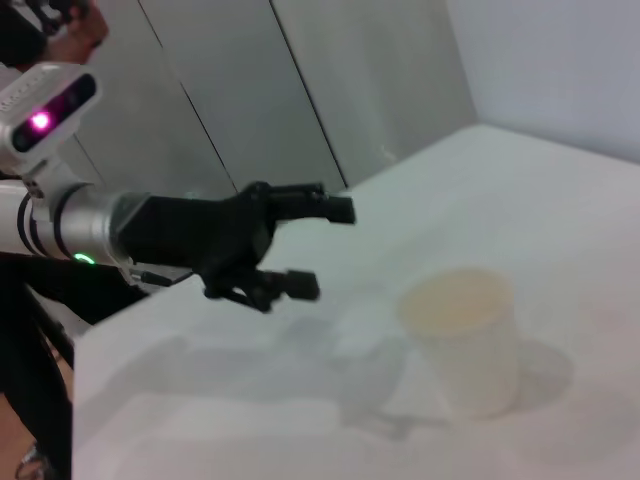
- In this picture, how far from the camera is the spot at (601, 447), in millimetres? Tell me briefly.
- The depth is 356 millimeters.
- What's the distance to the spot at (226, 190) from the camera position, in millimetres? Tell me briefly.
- The depth is 1597 millimeters.
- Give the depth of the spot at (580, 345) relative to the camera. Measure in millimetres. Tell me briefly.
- The spot at (580, 345) sits about 426 millimeters away.
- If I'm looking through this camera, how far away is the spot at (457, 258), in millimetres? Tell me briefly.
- Estimated at 569 millimeters.
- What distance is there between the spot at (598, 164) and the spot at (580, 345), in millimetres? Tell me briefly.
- Roughly 259 millimeters in a straight line.
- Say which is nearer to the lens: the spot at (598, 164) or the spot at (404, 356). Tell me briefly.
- The spot at (404, 356) sits closer.
